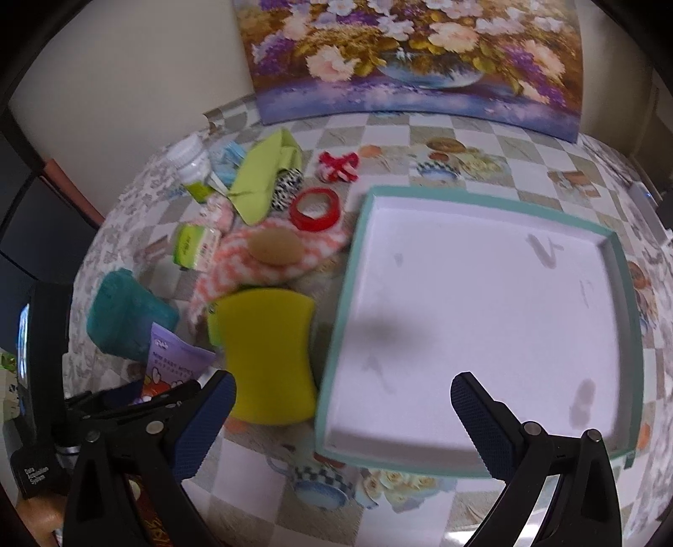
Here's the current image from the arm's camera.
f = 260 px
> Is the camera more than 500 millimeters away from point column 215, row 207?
No.
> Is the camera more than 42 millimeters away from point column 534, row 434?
Yes.
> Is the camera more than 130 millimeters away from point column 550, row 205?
Yes.
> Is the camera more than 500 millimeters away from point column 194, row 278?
No.
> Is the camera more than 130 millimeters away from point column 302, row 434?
Yes.
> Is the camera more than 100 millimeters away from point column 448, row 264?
Yes.
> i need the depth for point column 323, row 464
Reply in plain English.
The camera is separated from point column 323, row 464 by 167 millimeters.
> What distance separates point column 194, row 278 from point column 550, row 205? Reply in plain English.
The 3D distance between point column 194, row 278 and point column 550, row 205 comes to 432 millimeters.
